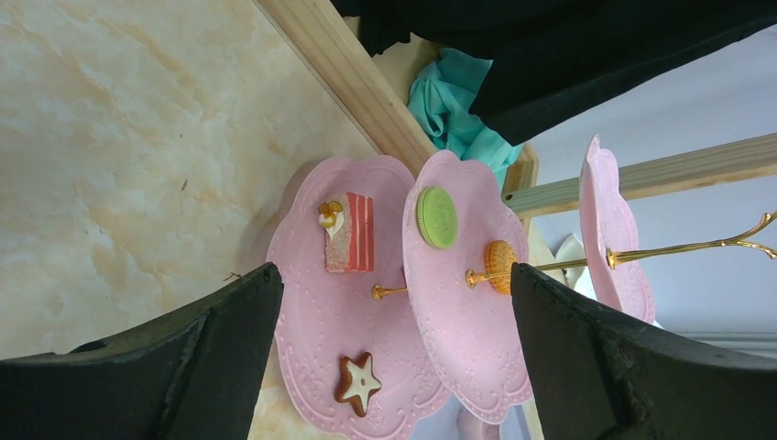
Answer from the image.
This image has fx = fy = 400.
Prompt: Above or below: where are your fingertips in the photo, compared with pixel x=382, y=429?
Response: above

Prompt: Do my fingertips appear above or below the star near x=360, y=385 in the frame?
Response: above

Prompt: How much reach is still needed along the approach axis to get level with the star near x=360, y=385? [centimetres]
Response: 2.3

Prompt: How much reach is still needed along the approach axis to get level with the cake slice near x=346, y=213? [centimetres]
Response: 13.1

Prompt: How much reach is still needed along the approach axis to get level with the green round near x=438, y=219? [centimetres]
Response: 10.1

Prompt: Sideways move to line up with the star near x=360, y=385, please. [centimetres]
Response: left 2.8

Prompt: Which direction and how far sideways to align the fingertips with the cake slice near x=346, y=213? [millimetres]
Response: left 40

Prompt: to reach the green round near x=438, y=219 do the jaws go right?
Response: yep

